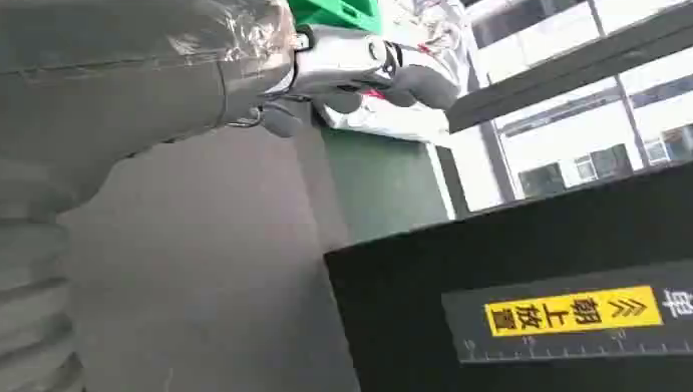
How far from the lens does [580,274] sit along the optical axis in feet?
0.812

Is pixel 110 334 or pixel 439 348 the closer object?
pixel 110 334

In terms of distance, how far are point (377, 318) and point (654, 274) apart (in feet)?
0.582

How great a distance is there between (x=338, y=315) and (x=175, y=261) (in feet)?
0.502

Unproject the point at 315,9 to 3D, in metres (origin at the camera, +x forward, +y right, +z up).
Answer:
(0.299, -0.022, 0.129)

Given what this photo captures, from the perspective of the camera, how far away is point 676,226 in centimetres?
22.1

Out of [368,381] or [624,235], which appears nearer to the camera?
[624,235]

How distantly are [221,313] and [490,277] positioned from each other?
0.553 ft

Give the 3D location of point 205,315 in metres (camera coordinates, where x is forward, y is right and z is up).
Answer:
(0.252, -0.083, -0.070)

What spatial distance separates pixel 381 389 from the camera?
0.332 metres

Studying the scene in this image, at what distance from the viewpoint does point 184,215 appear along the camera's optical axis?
257mm

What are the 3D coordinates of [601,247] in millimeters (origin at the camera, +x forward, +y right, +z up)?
(241, 139, -28)

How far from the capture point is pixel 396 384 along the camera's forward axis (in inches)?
12.71

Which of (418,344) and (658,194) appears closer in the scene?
(658,194)

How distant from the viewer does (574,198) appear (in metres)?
0.245

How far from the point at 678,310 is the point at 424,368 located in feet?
0.510

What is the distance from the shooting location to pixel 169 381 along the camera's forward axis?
22.2 cm

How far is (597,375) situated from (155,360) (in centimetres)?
24.0

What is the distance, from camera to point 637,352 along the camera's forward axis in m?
0.235

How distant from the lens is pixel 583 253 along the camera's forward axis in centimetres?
24.6

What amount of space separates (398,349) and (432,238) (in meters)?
0.089
